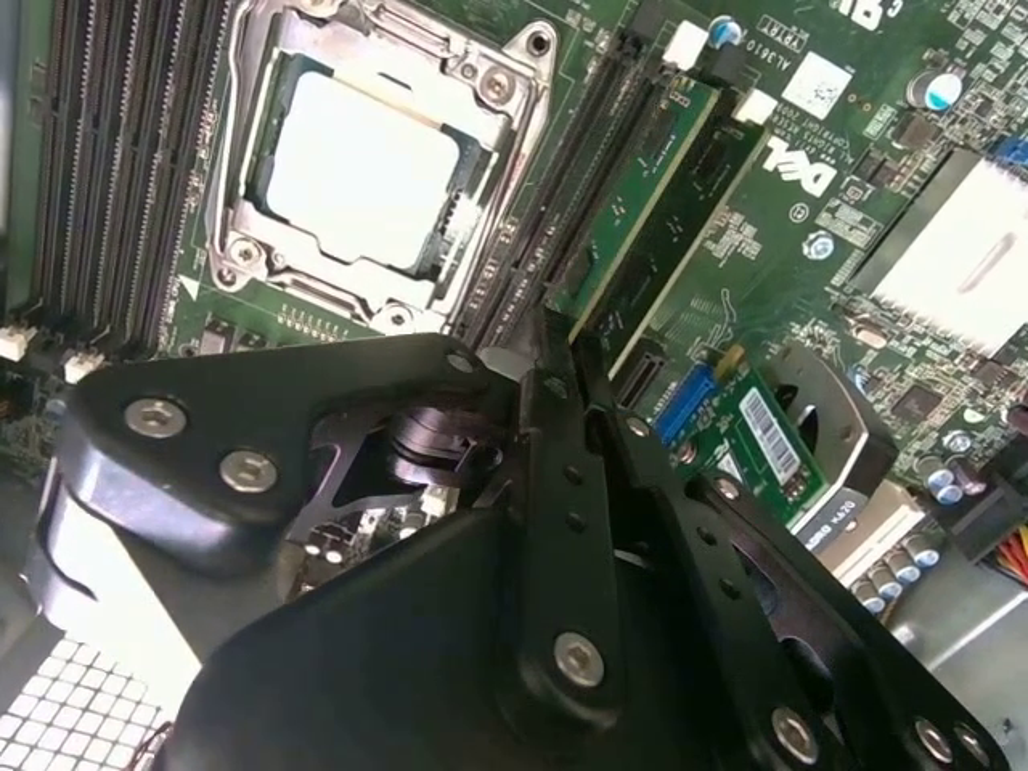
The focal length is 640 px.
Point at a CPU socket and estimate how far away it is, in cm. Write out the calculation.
Position in the image: (379, 132)
Endpoints: (221, 143), (516, 184)
Size in pixels = sqrt((516 - 221)**2 + (184 - 143)**2) = 298 px
Actual size ~ 7.8 cm
Depth = focal length * actual size / size in pixels = 640 * 7.8 / 298 = 16.8 cm
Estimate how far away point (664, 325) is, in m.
0.192
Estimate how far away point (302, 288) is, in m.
0.185
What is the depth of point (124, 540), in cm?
6.9
